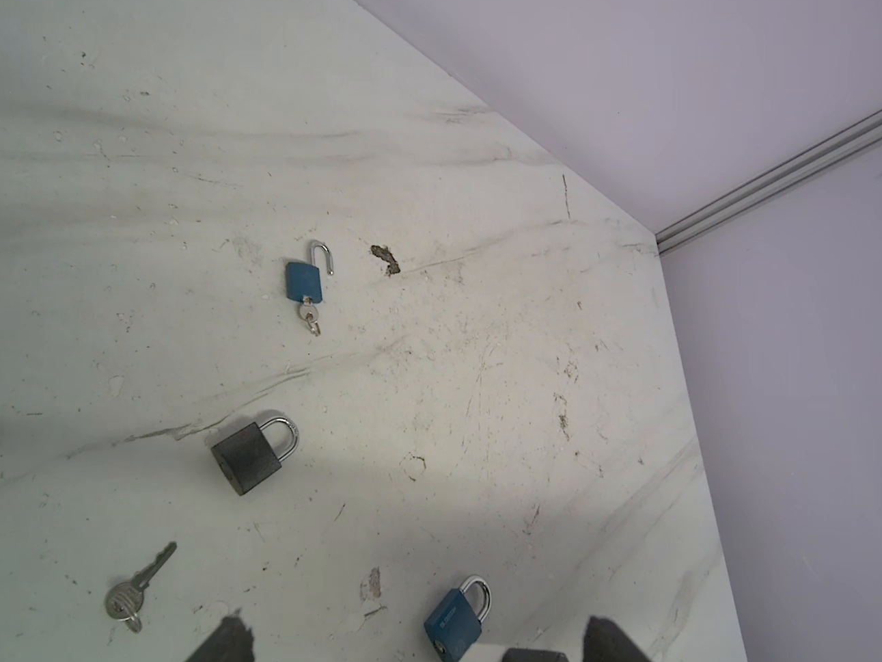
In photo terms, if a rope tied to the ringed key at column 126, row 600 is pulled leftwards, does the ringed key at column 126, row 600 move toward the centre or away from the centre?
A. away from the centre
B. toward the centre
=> A
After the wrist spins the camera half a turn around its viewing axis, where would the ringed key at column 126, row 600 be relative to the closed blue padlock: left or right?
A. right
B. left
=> A
